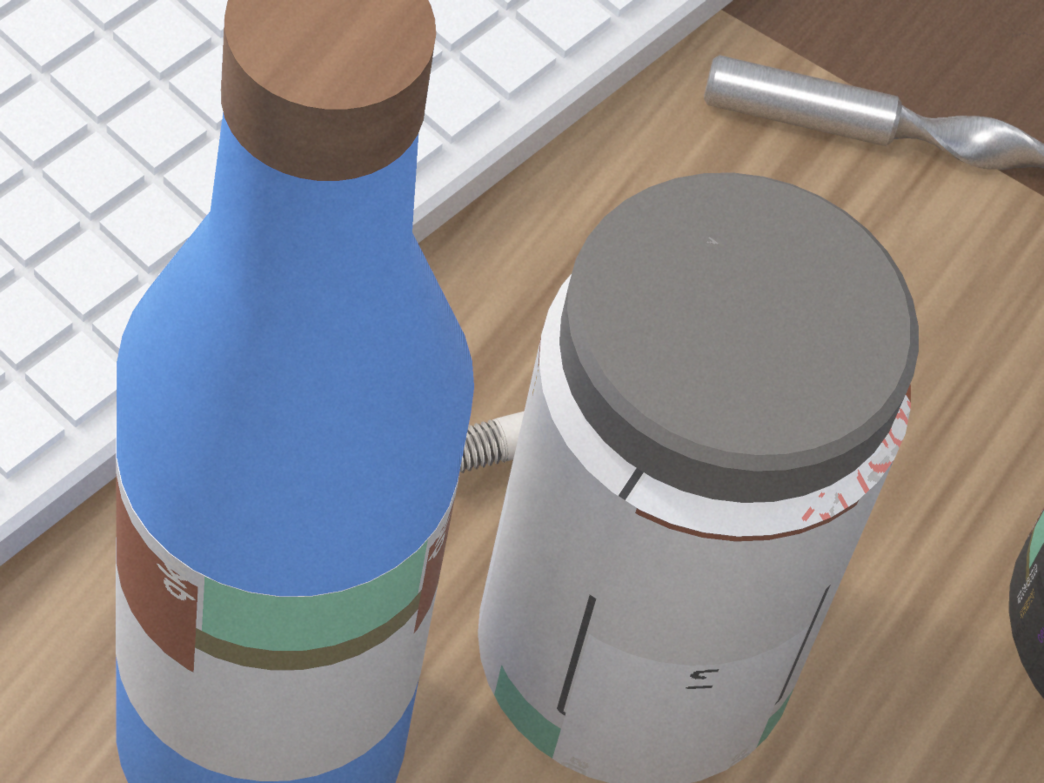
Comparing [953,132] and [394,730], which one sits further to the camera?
[953,132]

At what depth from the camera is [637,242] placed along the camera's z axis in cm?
52.6

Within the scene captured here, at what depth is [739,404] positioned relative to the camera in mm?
510

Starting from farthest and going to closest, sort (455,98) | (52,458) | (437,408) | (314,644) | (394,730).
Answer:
(455,98) > (52,458) > (394,730) > (314,644) > (437,408)

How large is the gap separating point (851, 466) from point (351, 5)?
0.144m

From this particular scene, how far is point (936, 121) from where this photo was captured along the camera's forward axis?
0.708 metres

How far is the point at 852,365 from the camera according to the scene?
517 mm

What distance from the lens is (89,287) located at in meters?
0.646

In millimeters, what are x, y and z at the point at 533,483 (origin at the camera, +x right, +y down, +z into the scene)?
(2, 17, 550)

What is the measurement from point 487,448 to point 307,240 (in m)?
0.210

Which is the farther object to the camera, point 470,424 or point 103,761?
point 470,424

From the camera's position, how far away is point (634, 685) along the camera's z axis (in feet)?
1.877

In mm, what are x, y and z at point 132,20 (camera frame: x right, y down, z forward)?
(-90, -86, 686)

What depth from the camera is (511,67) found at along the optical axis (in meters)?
0.691

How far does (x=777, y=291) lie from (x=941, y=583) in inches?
5.82

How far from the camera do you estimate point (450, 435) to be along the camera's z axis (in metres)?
0.490

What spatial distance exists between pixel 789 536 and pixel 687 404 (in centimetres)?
3.3
